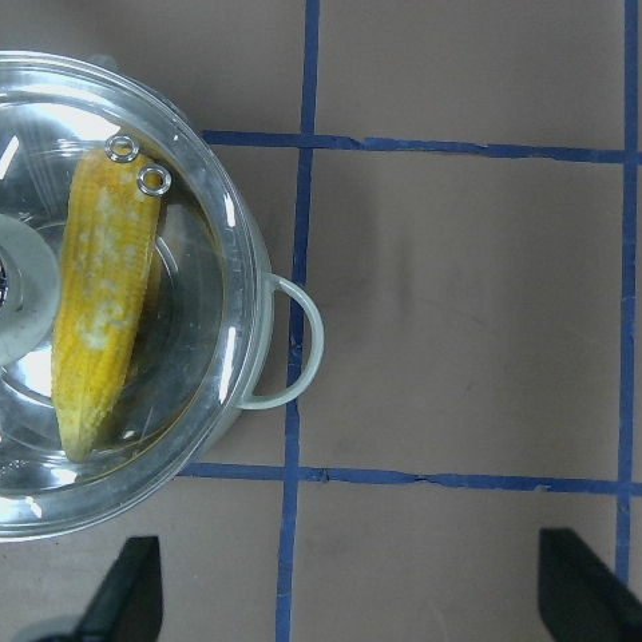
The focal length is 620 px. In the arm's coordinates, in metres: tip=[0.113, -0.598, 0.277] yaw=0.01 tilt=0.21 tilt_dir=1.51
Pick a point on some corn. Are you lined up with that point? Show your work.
Corn: at (107, 241)
Where the gripper would land: (314, 443)
Gap right in the image ≈ -0.115 m
Gap up in the image ≈ 0.124 m
Image right, in the arm's axes = (cos(yaw), sin(yaw)) = (cos(0.01), sin(0.01)) = (1.000, 0.010)
Image up, in the arm's axes = (-sin(yaw), cos(yaw)) = (-0.010, 1.000)
Move = gap right * image right + gap up * image up = -0.115 * (1.000, 0.010) + 0.124 * (-0.010, 1.000) = (-0.116, 0.123) m
Target = tip + move = (0.113, -0.598) + (-0.116, 0.123) = (-0.003, -0.475) m
Length of the move = sqrt((-0.116)^2 + 0.123^2) = 0.169 m
Lined up (within 0.02 m)? 0.169 >= 0.02, so no
